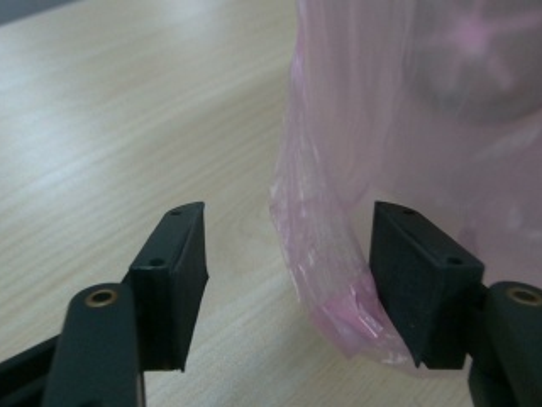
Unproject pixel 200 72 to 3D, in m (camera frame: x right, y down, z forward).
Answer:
(-0.054, -0.100, 0.279)

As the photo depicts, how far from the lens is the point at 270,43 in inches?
12.01

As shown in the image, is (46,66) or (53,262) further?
(46,66)

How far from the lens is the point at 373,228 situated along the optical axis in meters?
0.112

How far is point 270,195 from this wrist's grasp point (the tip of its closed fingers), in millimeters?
87

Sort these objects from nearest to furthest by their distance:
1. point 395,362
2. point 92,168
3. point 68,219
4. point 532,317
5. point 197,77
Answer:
point 532,317
point 395,362
point 68,219
point 92,168
point 197,77

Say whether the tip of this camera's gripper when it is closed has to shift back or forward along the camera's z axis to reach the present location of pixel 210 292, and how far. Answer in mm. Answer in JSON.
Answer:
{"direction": "forward", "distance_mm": 51}

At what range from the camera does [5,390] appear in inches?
2.31

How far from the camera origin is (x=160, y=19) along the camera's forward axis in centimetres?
33.7

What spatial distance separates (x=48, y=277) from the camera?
0.554 feet

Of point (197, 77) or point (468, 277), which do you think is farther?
point (197, 77)

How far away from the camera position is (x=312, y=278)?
16.3cm

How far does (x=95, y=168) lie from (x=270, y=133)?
0.108 metres

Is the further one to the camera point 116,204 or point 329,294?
point 116,204

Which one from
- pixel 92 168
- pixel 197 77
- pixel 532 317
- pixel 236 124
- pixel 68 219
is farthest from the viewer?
pixel 197 77

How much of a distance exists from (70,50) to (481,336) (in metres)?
0.352

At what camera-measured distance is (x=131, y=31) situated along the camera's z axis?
0.324 metres

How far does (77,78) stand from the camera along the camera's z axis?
0.276 metres

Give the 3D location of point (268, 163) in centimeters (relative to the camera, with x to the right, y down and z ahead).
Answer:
(-0.2, -2.3, 21.6)

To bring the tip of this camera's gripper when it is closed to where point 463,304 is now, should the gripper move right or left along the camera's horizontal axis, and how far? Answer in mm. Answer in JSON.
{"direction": "right", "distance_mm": 32}

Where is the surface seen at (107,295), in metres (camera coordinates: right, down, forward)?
(-0.031, 0.017, 0.068)

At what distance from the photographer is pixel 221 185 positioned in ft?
0.673

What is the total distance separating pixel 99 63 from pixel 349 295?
26.9 centimetres

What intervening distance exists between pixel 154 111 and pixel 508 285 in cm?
23.1

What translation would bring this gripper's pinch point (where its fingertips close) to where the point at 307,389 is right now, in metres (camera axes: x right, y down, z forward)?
(0.008, 0.063, 0.026)

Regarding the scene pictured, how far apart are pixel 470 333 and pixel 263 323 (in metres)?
0.097

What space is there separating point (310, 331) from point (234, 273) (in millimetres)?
43
